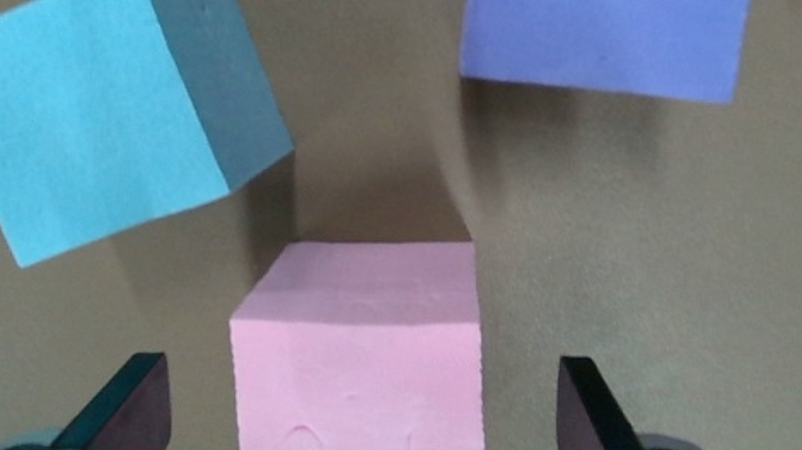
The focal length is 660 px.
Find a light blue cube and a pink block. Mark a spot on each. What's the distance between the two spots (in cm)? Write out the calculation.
Light blue cube: pixel (110, 103), depth ≈ 15.4 cm
Pink block: pixel (355, 340), depth ≈ 16.1 cm
Gap in the image plane ≈ 8.1 cm
Depth gap = 16.1 − 15.4 = 0.7 cm
Straight-line distance = √(gap in the image plane² + depth gap²) = √(8.1² + 0.7²) = 8.1 cm
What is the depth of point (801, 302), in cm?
20.9
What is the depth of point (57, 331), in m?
0.235
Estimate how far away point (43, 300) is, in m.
0.233
